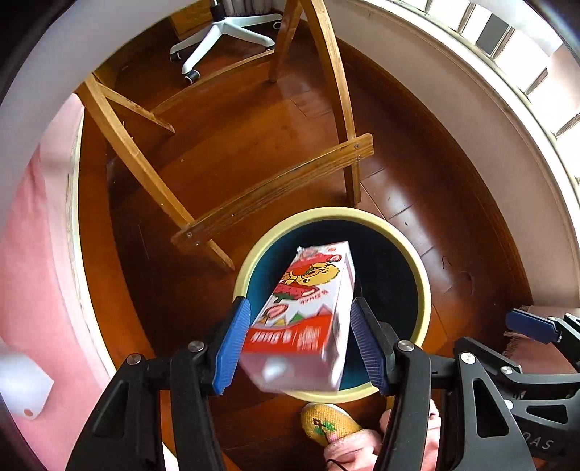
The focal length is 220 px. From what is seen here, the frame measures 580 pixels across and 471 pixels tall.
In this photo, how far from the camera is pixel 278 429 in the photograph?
0.443 m

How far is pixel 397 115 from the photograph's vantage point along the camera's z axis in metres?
0.596

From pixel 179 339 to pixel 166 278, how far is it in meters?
0.171

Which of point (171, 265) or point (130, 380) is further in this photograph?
point (171, 265)

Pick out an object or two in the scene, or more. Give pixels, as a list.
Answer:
- round bin [422, 275]
- blurred strawberry drink carton [308, 308]

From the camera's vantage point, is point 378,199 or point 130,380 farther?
point 378,199

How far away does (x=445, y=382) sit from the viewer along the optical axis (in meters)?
0.060

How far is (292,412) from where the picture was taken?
0.447 m

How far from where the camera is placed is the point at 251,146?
1.906 feet

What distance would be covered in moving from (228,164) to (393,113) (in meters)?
0.560

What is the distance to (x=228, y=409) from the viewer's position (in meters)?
0.456

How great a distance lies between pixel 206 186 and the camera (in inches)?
22.34

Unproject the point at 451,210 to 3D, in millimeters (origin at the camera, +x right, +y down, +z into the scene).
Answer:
(462, -102, 540)

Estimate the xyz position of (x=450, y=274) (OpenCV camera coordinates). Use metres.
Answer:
(0.430, 0.082, 0.508)

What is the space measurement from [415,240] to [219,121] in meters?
0.679

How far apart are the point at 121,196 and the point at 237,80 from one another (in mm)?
579

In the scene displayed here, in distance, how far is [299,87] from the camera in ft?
2.026
